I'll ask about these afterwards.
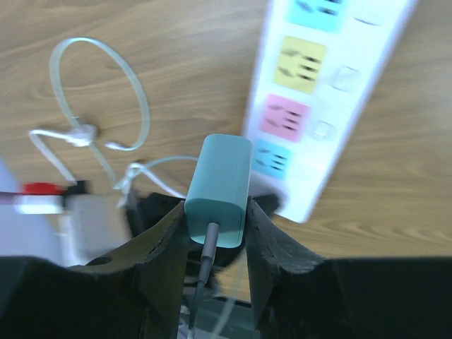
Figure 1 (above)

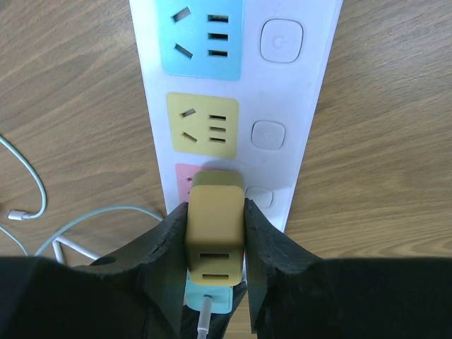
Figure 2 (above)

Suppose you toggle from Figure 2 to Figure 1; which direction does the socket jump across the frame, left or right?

right

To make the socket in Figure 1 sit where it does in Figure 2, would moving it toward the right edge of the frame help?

no

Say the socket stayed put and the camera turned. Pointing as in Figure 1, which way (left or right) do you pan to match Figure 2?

right

